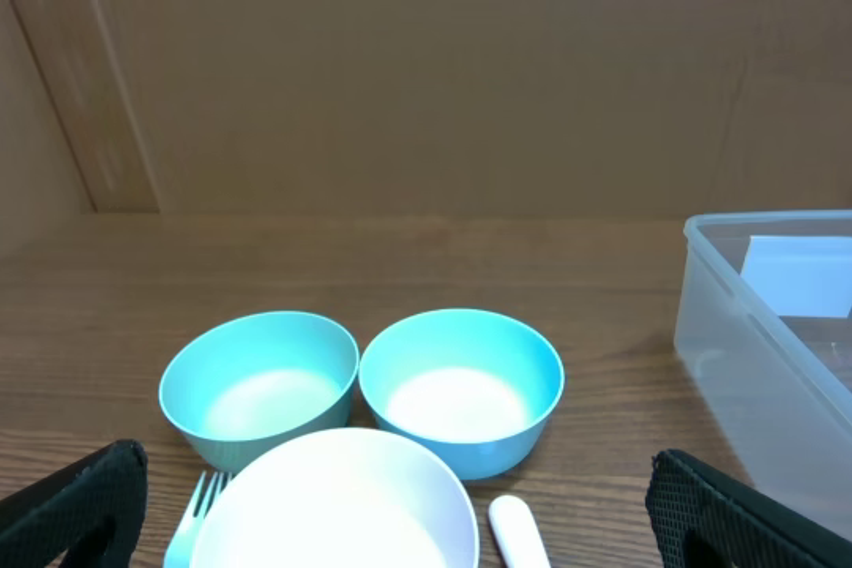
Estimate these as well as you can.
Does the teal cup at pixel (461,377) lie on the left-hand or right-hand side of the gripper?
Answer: Should be right.
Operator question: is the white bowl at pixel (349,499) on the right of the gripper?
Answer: No.
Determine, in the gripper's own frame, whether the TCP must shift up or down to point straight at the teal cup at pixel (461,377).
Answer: Go down.
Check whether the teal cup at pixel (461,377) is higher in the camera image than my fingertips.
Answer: Yes.
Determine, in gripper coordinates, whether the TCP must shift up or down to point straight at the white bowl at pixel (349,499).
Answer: It's down in the gripper's frame.
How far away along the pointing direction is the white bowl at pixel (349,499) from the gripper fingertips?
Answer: 12cm forward.
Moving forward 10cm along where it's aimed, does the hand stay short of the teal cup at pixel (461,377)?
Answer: Yes.
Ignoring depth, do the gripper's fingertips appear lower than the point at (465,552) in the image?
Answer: No.
